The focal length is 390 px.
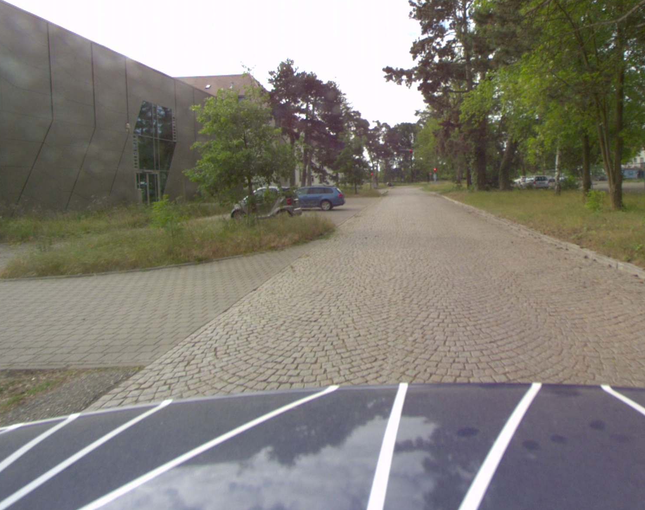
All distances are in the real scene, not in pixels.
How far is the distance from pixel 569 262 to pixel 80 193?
24790mm

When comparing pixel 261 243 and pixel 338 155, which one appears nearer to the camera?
pixel 261 243

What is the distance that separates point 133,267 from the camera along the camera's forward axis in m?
8.84

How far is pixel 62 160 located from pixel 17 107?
125 inches

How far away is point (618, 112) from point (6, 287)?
50.3 ft

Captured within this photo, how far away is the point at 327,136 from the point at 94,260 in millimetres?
46062

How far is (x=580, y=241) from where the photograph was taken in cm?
767

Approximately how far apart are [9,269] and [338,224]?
1014 centimetres

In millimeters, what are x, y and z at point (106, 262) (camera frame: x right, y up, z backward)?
(-4012, -43, -8858)

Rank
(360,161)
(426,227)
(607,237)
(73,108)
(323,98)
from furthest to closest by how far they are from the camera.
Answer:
(323,98)
(360,161)
(73,108)
(426,227)
(607,237)

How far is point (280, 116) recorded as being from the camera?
49.4 metres

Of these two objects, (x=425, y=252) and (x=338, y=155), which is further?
(x=338, y=155)

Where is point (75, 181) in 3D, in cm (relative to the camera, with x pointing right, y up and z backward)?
(-1272, 419, -2397)

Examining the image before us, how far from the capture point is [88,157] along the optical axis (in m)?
24.5

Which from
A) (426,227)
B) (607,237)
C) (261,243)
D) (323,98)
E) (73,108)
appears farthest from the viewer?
(323,98)

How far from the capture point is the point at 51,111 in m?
22.1

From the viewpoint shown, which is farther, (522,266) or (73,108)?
(73,108)

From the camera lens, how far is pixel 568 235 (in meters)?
8.60

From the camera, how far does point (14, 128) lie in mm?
20441

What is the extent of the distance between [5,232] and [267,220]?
25.5 ft

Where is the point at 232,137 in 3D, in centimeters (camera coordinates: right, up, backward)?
(-272, 375, -1291)

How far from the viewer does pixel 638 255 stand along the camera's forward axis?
6.09 m

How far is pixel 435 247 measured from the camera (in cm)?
929
